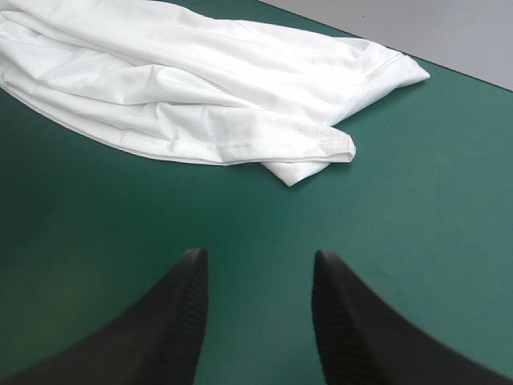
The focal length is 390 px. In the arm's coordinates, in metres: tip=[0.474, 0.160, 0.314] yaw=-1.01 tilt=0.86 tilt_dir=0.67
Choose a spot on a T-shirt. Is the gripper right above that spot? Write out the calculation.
T-shirt: pixel (184, 88)
Where the gripper would land: (290, 346)
Offset right in the picture ~ -0.101 m
Offset up in the picture ~ 0.243 m
Picture right, in the arm's axes = (cos(yaw), sin(yaw)) = (cos(-1.01), sin(-1.01)) = (0.532, -0.847)
Picture up, in the arm's axes = (-sin(yaw), cos(yaw)) = (0.847, 0.532)
Move = offset right * picture right + offset up * picture up = -0.101 * (0.532, -0.847) + 0.243 * (0.847, 0.532) = (0.152, 0.215) m
New position = tip + move = (0.474, 0.160) + (0.152, 0.215) = (0.626, 0.375) m
Distance to move = sqrt(0.152**2 + 0.215**2) = 0.263 m
Lined up (within 0.02 m)? 0.263 >= 0.02, so no
